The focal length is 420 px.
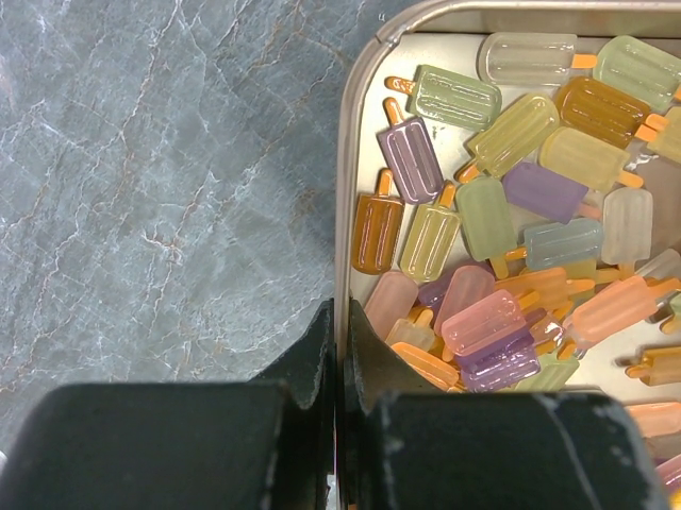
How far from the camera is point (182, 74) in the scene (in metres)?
0.17

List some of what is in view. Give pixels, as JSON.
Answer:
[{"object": "metal tray", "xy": [351, 149]}]

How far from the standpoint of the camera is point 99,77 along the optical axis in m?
0.18

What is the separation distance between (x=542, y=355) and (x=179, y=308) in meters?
0.17

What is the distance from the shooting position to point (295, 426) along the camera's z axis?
4.4 cm

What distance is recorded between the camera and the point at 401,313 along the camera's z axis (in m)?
0.17

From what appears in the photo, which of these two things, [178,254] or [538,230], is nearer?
[538,230]

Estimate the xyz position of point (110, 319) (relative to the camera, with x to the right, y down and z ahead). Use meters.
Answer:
(-0.127, 0.034, 0.222)

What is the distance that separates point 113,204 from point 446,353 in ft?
0.55

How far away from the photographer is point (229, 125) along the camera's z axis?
0.580ft

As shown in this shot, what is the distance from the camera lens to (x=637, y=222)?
0.16 meters

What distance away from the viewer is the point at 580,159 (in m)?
0.15

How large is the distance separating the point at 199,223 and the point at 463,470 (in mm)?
184

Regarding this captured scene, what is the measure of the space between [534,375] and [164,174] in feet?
0.60

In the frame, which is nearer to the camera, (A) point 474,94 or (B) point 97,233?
(A) point 474,94

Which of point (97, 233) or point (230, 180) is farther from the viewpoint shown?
point (97, 233)

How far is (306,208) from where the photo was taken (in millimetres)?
184

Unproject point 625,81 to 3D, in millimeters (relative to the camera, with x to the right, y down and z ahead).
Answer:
(95, -60, 140)
